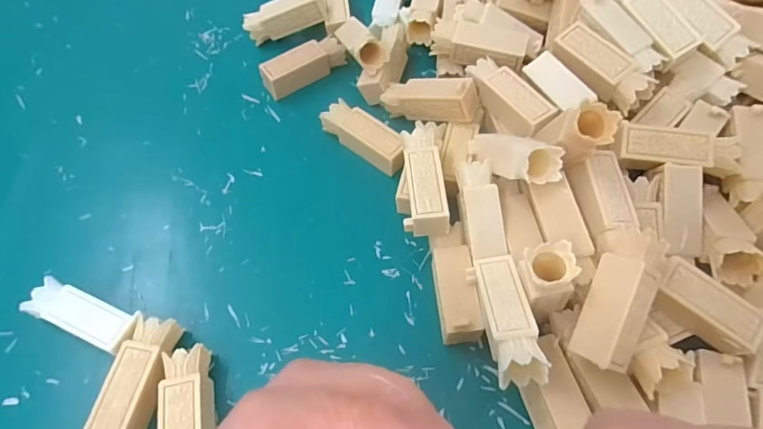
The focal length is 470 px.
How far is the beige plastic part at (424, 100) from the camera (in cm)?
30.7
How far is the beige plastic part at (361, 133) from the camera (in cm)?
30.9
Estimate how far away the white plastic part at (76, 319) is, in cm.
25.2
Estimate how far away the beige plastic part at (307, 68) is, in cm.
34.6
